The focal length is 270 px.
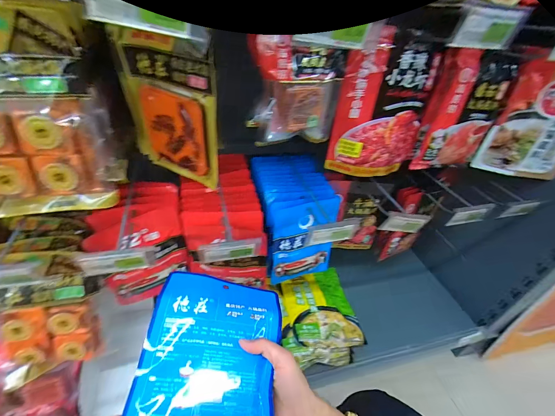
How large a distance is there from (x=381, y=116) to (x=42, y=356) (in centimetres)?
72.1

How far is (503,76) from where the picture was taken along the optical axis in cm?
49.0

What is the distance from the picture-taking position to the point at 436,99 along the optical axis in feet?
1.693

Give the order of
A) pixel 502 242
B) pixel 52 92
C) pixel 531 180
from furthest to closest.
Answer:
1. pixel 502 242
2. pixel 531 180
3. pixel 52 92

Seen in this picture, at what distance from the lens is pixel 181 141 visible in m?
0.410

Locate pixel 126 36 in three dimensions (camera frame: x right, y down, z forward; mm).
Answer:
(-199, -227, 361)

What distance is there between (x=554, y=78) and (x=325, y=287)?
0.674 metres

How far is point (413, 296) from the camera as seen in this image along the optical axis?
3.131 feet

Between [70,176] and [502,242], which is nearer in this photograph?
[70,176]

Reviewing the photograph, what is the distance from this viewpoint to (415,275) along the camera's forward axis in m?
0.944

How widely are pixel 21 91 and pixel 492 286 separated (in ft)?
3.560

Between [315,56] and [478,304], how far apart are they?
0.808 metres

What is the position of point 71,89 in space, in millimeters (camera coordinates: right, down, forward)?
(-250, -144, 333)

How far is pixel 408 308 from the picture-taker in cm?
97.1

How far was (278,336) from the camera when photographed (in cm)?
34.0

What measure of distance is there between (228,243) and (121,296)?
299mm

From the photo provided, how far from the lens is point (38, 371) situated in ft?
1.539

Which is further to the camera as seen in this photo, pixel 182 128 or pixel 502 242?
pixel 502 242

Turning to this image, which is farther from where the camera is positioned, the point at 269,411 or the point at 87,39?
the point at 87,39

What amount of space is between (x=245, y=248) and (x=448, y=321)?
2.533 feet

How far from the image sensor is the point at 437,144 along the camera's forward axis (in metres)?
0.544

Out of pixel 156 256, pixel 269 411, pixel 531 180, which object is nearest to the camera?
pixel 269 411

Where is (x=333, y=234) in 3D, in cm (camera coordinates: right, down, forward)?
(10.1, 4.9, 49.3)
